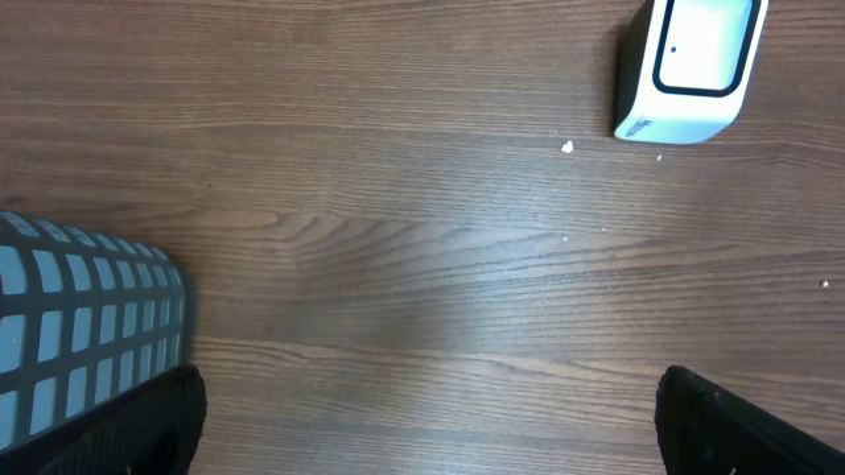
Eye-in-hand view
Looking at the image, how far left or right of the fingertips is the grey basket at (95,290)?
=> Best guess: 7.8 inches to the left.
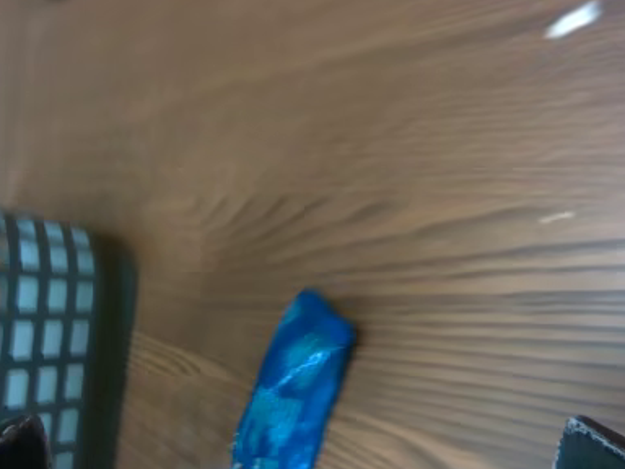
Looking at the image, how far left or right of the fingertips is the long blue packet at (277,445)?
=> Best guess: 0.5 inches to the left.
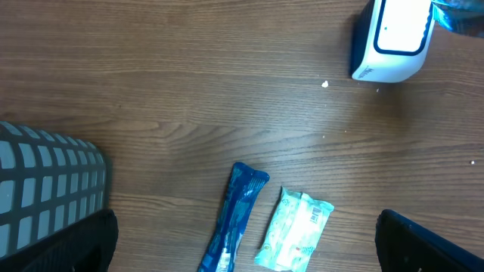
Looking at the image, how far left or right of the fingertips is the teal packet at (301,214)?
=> Best guess: 3.5 inches to the right.
